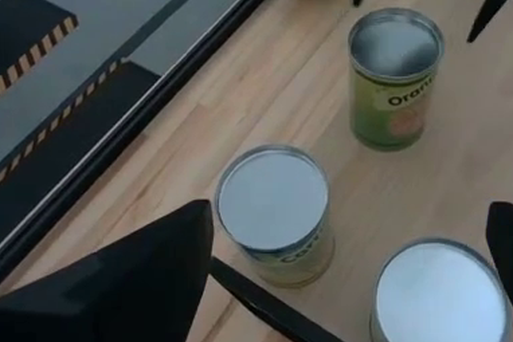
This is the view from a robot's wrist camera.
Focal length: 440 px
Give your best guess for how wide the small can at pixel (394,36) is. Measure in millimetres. approximately 57 mm
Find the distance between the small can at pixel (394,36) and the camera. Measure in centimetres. approximately 30.3 cm
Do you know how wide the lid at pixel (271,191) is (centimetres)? approximately 6.5 cm
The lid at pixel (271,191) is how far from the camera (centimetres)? approximately 26.0 cm
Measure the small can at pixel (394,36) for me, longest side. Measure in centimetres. approximately 11.4 cm
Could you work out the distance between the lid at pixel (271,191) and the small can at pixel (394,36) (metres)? approximately 0.138 m
